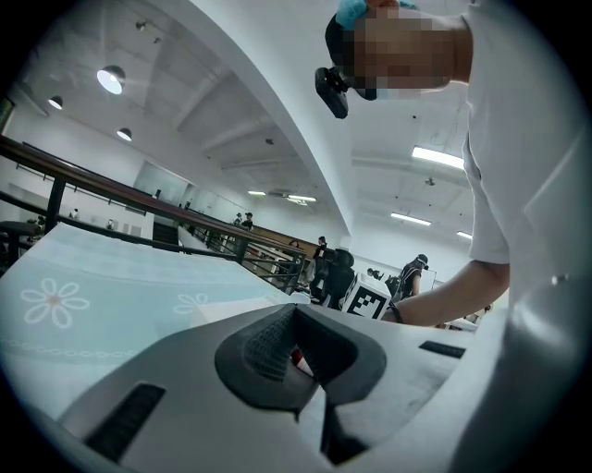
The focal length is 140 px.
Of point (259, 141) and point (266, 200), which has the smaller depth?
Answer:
point (259, 141)
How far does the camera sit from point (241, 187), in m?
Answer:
6.97
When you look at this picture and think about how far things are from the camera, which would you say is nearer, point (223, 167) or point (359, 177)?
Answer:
point (359, 177)
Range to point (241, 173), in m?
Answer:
6.00
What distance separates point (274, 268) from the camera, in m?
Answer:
2.79
